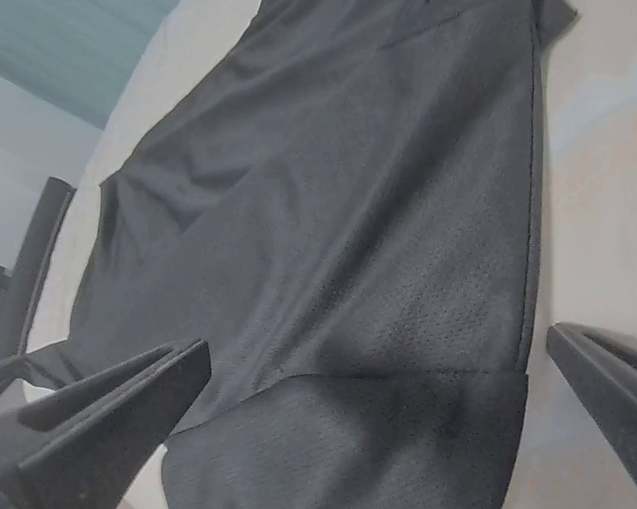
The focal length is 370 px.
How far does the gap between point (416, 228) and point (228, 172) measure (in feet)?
0.522

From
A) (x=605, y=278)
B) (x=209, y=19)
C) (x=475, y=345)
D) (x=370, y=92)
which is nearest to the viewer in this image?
(x=605, y=278)

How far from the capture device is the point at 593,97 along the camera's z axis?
3.33 inches

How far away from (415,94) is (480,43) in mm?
34

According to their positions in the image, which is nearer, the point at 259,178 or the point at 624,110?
the point at 624,110

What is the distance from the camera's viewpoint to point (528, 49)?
10.1cm

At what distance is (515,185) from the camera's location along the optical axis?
3.87 inches

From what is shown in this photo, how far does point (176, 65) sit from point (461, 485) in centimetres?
68.0

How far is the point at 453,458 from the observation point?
0.315ft

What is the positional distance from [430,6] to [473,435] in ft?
0.566

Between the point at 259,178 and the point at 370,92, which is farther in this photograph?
the point at 259,178

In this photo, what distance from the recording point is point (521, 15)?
0.344 feet

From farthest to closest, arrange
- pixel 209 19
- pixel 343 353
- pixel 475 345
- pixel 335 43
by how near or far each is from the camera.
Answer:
pixel 209 19 > pixel 335 43 > pixel 343 353 > pixel 475 345

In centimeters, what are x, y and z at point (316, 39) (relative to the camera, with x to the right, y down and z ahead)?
(-0.4, -13.6, 21.2)

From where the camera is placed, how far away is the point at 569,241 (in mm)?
85

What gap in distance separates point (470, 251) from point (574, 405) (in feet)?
0.168

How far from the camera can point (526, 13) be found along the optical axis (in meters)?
0.103

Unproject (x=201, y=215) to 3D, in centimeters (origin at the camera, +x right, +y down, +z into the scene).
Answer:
(-8.1, -2.5, 25.4)

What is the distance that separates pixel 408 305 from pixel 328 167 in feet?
0.258

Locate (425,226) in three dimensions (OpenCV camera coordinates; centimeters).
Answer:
(3.6, -0.9, 12.2)

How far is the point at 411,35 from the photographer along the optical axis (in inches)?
5.75

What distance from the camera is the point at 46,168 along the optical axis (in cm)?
206.8

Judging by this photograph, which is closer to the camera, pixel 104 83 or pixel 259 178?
pixel 259 178
